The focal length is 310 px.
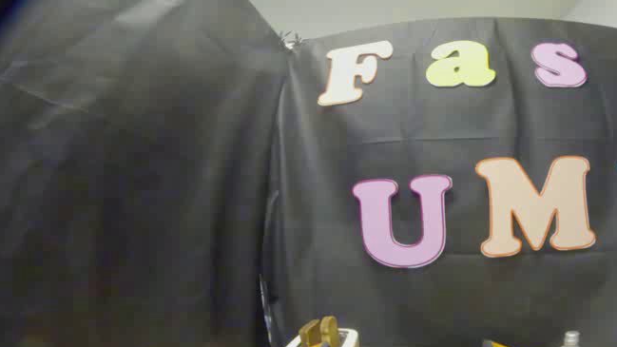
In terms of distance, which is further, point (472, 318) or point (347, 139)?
point (347, 139)

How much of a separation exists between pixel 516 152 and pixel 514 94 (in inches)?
9.22

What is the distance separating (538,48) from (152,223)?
1304 millimetres

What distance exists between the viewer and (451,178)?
0.82 metres

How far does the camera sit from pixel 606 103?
63.4cm

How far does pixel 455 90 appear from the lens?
89.1 centimetres

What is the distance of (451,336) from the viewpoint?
683 millimetres

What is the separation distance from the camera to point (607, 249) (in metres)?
0.52

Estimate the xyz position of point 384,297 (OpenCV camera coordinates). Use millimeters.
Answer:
(205, 409, 816)

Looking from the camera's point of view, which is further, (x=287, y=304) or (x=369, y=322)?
(x=287, y=304)

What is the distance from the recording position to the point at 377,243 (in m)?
0.87

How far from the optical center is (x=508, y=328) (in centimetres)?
60.7

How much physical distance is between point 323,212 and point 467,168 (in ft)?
1.52

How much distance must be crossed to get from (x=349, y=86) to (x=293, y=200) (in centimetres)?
48.8

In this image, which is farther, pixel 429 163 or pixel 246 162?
pixel 246 162

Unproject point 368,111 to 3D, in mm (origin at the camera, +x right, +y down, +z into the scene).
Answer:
(187, -239, 1017)

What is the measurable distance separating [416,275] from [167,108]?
34.15 inches

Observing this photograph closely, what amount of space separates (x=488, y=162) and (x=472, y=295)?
0.44 metres

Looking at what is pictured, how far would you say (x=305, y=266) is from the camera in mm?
967

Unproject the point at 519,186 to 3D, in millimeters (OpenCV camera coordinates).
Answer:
(570, 25, 713)

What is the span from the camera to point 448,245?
0.77m
